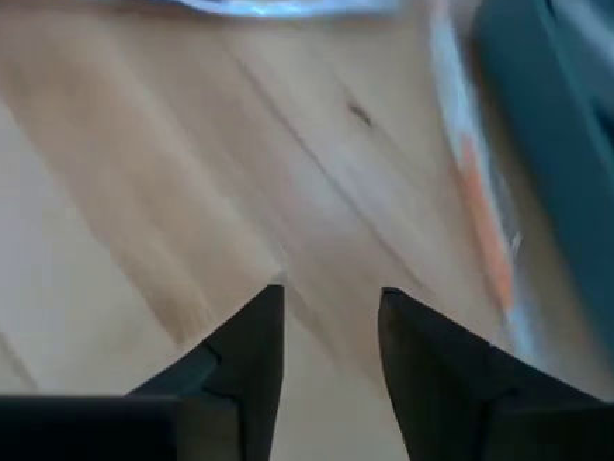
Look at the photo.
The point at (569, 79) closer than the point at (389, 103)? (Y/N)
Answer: Y.
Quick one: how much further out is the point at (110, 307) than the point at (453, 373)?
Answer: 0.083m.
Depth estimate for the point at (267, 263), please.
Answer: 0.158m.
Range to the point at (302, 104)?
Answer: 0.168m.
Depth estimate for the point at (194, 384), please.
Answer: 0.060m.
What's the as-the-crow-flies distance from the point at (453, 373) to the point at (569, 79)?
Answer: 0.100m.
